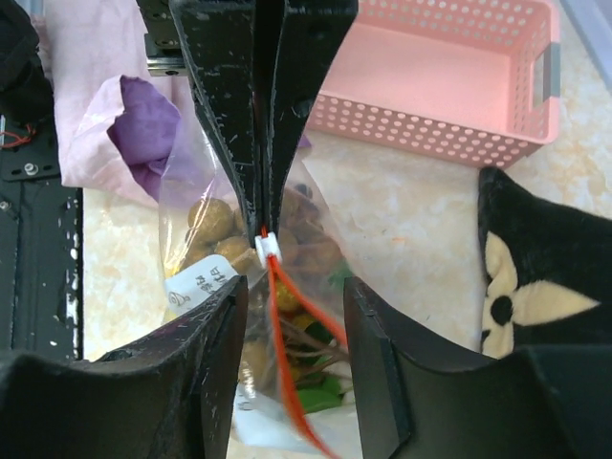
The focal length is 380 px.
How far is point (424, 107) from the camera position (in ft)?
1.607

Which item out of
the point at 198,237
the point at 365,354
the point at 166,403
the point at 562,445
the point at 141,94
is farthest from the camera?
the point at 141,94

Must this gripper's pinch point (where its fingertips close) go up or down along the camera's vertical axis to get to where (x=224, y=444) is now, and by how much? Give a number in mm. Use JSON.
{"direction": "down", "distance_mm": 40}

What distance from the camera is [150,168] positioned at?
425 millimetres

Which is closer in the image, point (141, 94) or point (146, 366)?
point (146, 366)

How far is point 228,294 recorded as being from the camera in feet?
0.397

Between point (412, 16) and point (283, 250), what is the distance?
45.5 cm

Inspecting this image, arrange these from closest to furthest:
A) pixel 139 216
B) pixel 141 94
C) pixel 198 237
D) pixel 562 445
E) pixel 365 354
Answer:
pixel 562 445 → pixel 365 354 → pixel 198 237 → pixel 141 94 → pixel 139 216

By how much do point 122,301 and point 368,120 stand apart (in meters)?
0.333

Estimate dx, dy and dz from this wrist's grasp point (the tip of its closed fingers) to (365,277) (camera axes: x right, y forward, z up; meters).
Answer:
(0.070, 0.266, -0.030)

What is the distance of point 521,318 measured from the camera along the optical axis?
33.4 centimetres

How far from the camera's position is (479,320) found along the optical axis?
404 millimetres

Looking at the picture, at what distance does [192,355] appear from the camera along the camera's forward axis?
77mm

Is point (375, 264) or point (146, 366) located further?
point (375, 264)

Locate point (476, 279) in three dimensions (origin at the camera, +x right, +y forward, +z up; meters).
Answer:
(0.192, 0.419, -0.053)

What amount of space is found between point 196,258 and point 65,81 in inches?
12.62

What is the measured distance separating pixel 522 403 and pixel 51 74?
0.531 m

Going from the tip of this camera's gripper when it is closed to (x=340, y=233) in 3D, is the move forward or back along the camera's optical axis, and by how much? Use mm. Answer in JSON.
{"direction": "forward", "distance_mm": 280}

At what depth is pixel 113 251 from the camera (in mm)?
414

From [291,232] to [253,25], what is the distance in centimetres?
12.8

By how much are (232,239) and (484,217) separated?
31.2cm

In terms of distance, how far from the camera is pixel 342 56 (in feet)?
1.674

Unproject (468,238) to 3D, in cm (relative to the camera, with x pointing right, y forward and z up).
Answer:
(18.9, 43.5, -0.7)

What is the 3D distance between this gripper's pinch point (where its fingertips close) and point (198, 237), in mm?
93

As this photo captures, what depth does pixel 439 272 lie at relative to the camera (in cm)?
42.0

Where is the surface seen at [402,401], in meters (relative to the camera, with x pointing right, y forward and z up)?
(0.018, 0.069, -0.031)

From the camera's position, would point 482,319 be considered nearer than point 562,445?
No
